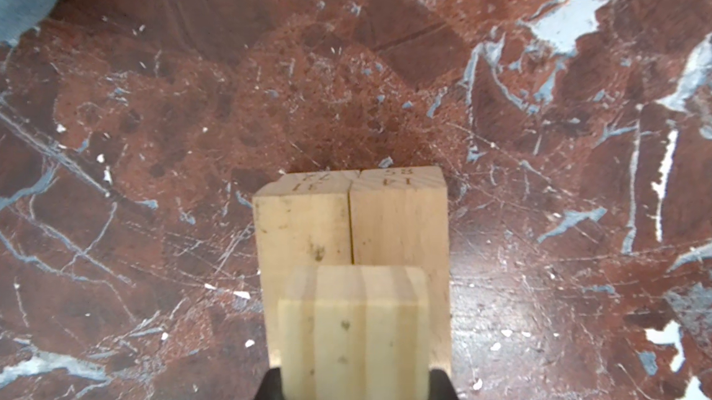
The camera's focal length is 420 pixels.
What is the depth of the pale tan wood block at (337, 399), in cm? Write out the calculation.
True size ≈ 2.7 cm
Edge pixels: (285, 399), (427, 399)
Size in pixels = 427 − 285 = 142 px
Distance from the camera = focal length × true size ÷ size in pixels = 420 × 2.7 ÷ 142 = 8.0 cm
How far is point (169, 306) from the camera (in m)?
0.147
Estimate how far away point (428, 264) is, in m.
0.107
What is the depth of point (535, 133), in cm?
12.8
